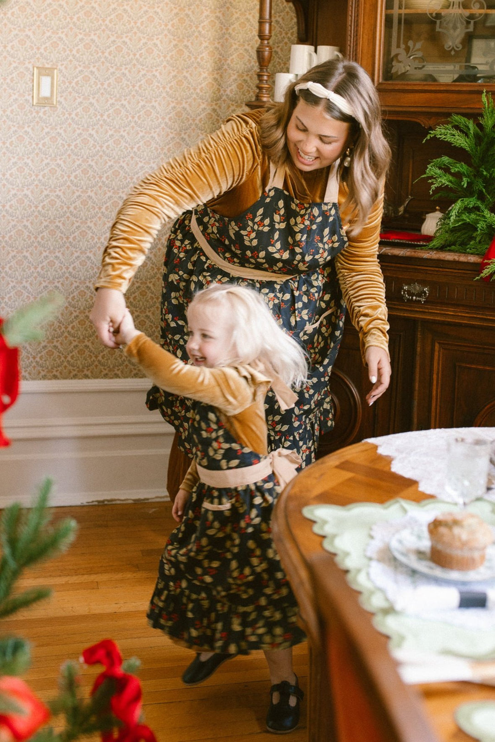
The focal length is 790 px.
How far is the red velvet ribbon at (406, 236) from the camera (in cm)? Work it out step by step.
Opposite edges: (379, 234), (432, 238)
Physical span ≈ 16.6 cm
Apparent span = √((432 - 379)² + (238 - 234)²) = 53 px
Depth = focal length × physical span / apparent span = 790 × 16.6 / 53 = 247.4 cm
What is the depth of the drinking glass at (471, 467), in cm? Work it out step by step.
Opposite edges: (469, 437), (465, 505)
Physical span ≈ 8.7 cm
Apparent span = √((469 - 465)² + (505 - 437)²) = 68 px
Depth = focal length × physical span / apparent span = 790 × 8.7 / 68 = 101.1 cm
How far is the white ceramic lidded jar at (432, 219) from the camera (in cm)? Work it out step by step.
Opposite edges: (438, 206), (425, 235)
Physical span ≈ 10.1 cm
Apparent span = √((438 - 425)² + (235 - 206)²) = 32 px
Depth = focal length × physical span / apparent span = 790 × 10.1 / 32 = 249.3 cm
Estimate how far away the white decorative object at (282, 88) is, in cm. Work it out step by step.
Opposite edges: (282, 72), (282, 102)
Physical span ≈ 9.3 cm
Apparent span = 102 - 72 = 30 px
Depth = focal length × physical span / apparent span = 790 × 9.3 / 30 = 244.9 cm
